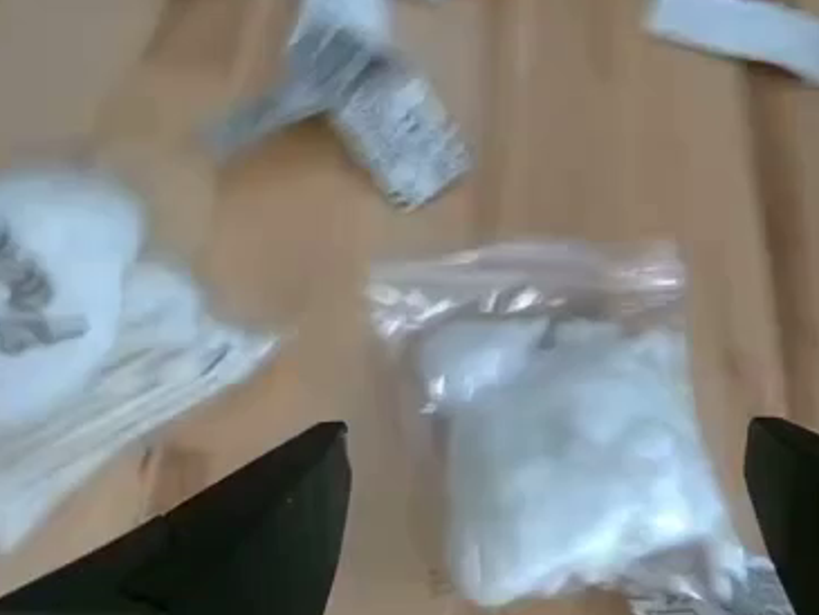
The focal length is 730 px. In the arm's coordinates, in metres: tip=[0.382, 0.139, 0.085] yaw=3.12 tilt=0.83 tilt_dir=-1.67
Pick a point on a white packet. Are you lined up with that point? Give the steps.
White packet: pixel (530, 328)
Spot straight below the gripper: (514, 529)
Error right in the picture ≈ 0.007 m
Error up in the picture ≈ 0.060 m
Picture right, in the arm's axes = (cos(yaw), sin(yaw)) = (cos(3.12), sin(3.12)) = (-1.000, 0.022)
Picture up, in the arm's axes = (-sin(yaw), cos(yaw)) = (-0.022, -1.000)
Move = error right × picture right + error up × picture up = 0.007 × (-1.000, 0.022) + 0.060 × (-0.022, -1.000) = (-0.008, -0.060) m
Target = tip + move = (0.382, 0.139) + (-0.008, -0.060) = (0.374, 0.079) m
Length of the move = √((-0.008)² + (-0.060)²) = 0.061 m
Lined up (within 0.02 m)? 0.061 ≥ 0.02, so no
